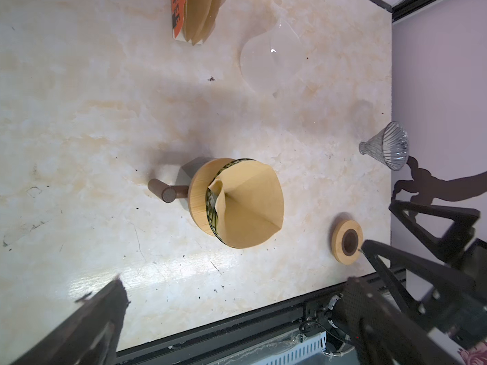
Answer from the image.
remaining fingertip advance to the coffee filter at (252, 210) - 181 mm
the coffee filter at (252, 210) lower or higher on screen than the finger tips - higher
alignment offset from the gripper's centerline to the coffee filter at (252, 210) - 26 mm to the right, 96 mm down
